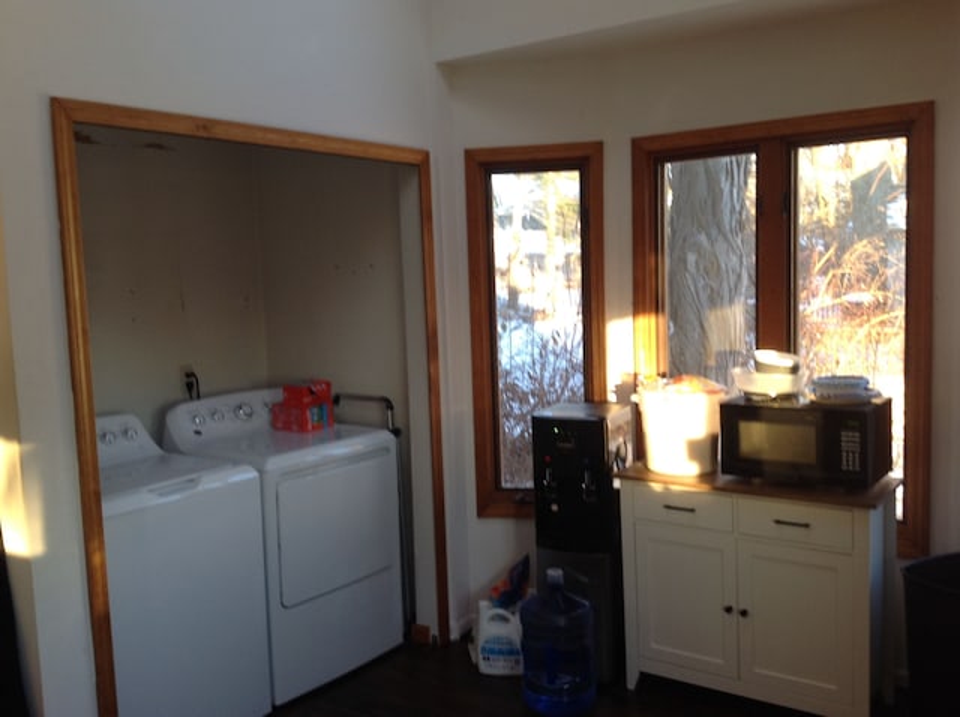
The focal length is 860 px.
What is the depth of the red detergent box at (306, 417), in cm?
385.0
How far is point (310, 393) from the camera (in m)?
3.85
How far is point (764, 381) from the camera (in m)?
3.00
